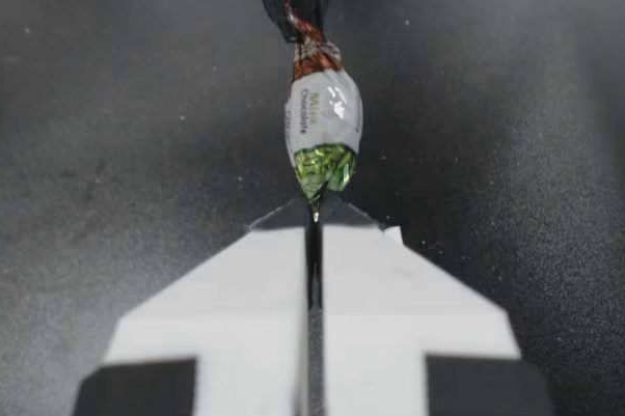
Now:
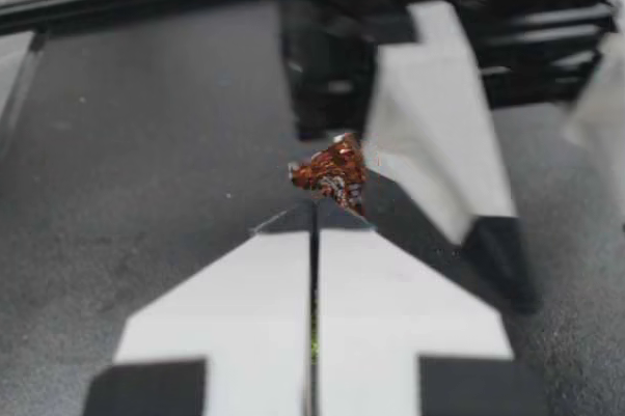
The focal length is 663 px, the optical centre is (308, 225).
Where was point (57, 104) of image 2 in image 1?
[1, 36]
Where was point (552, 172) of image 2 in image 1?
[488, 68]
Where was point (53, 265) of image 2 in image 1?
[22, 201]
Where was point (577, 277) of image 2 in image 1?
[511, 168]
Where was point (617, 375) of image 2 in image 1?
[546, 255]
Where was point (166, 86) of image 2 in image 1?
[108, 9]
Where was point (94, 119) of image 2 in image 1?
[41, 50]
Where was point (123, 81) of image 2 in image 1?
[63, 7]
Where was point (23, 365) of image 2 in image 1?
[8, 298]
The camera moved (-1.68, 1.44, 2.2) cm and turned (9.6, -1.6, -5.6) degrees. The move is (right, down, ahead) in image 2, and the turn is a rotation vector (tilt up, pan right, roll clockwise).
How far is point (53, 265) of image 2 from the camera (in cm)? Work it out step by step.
In image 1: (22, 201)
Lens distortion: small
Without the rotation = (22, 201) rotated by (-9.6, 1.6, 5.6) degrees = (41, 285)
Shift in y = 285 - 265 = 20 px
Pixels from centre = 285 - 225 = 60 px
Depth = (focal length · move down - pixels from centre · move ahead) / shift = (663 · 1.44 - 60 · 2.2) / 20 = (954.72 - 132) / 20 = 822.72 / 20 = 41.1 cm
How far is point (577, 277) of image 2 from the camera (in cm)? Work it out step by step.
In image 1: (511, 168)
Lens distortion: small
Without the rotation = (511, 168) rotated by (-9.6, 1.6, 5.6) degrees = (531, 300)
Shift in x = 531 - 577 = -46 px
Pixels from centre = 531 - 308 = 223 px
Depth = (focal length · move right - pixels from centre · move ahead) / shift = (663 · (-1.68) - 223 · 2.2) / (-46) = (-1113.84 - 490.6) / (-46) = -1604.44 / (-46) = 34.9 cm
